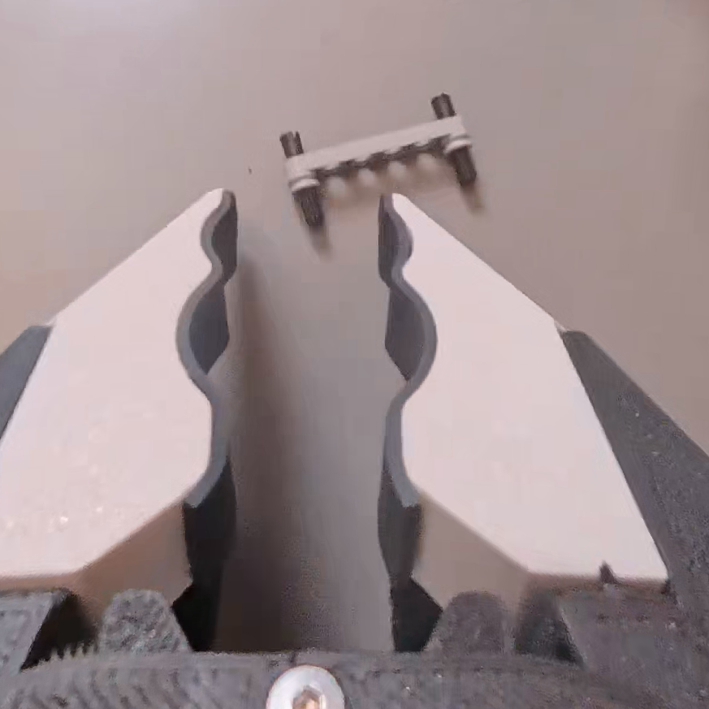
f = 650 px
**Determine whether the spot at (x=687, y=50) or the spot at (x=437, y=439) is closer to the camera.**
the spot at (x=437, y=439)

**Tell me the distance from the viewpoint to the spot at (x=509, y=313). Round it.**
4 in

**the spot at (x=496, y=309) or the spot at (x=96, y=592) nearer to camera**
the spot at (x=96, y=592)

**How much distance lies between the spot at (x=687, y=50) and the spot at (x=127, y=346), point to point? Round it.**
7 in

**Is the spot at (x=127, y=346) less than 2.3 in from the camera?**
no

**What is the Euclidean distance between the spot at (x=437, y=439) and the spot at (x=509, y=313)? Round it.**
1 in

